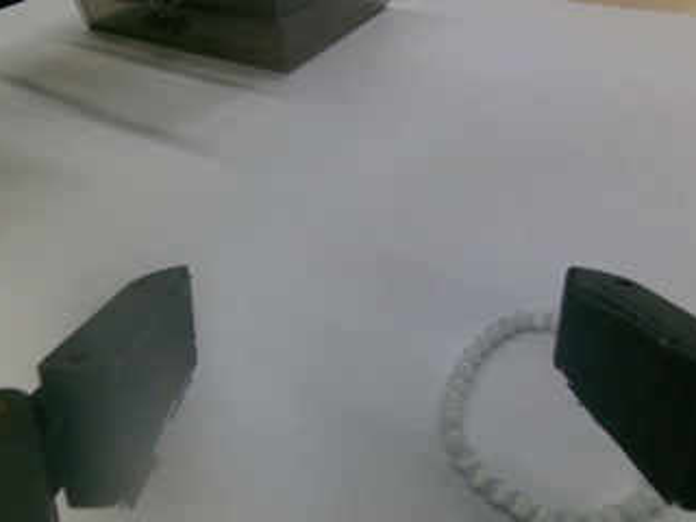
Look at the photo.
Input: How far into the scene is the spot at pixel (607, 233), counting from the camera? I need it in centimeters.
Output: about 18.7 cm
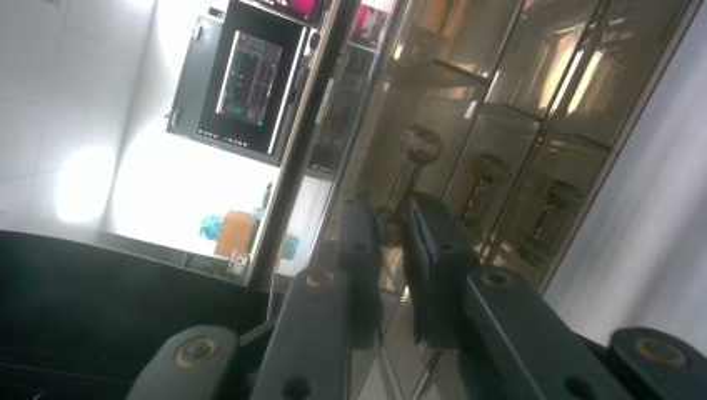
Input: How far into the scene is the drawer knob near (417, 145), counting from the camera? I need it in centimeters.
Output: about 10.6 cm
